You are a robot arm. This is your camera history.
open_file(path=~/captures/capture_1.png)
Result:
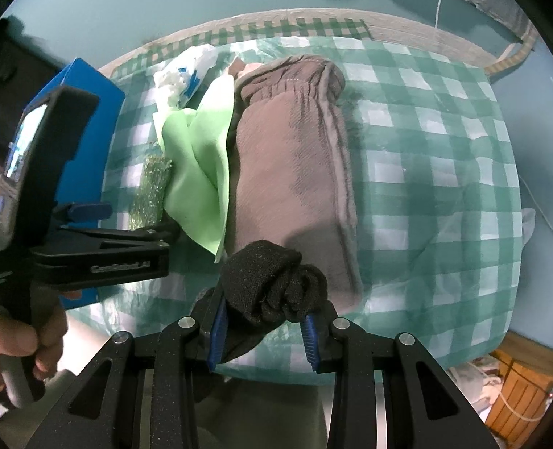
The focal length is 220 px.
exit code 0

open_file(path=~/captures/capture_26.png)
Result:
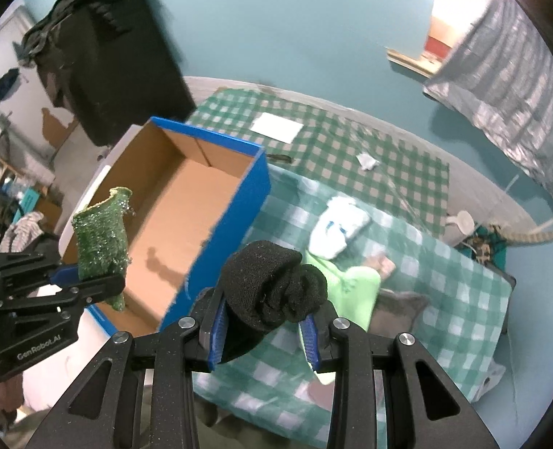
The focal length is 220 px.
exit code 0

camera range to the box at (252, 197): 29.9cm
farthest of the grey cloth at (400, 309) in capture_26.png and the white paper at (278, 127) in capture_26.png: The white paper
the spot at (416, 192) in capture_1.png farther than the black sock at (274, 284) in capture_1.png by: 8.6cm
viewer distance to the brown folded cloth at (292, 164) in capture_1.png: 13.7cm
